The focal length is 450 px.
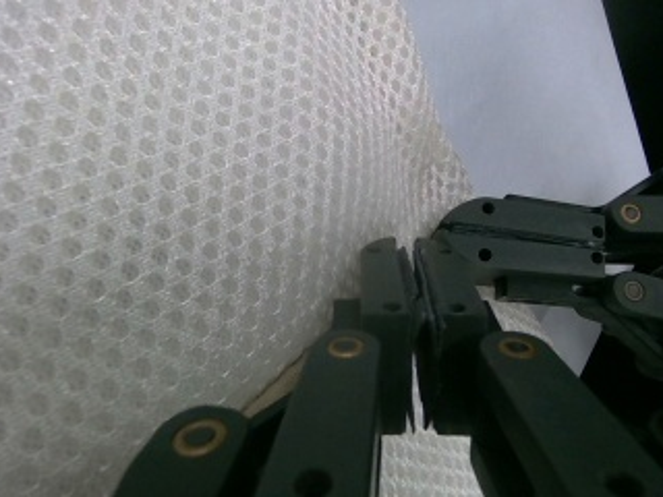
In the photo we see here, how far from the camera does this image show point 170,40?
0.081m

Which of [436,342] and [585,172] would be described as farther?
[585,172]

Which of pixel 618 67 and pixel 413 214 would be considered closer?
pixel 413 214

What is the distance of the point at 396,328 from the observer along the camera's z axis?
0.235ft

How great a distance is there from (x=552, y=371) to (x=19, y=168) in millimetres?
79

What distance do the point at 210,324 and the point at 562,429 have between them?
5.6 cm

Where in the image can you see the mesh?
[152,208]

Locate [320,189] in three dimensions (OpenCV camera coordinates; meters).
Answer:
(-0.002, -0.012, 0.094)

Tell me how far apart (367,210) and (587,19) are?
20.0 centimetres

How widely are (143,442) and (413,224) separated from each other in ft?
0.232

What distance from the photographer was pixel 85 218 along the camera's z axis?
0.227 feet

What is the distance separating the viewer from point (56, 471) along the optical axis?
6.4 cm

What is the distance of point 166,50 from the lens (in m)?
0.080

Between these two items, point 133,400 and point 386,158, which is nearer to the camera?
point 133,400

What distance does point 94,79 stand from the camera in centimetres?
7.2

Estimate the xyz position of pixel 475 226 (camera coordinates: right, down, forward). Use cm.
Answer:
(3.0, -0.5, 9.2)

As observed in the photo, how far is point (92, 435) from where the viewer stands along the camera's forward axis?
0.220 ft

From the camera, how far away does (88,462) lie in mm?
67
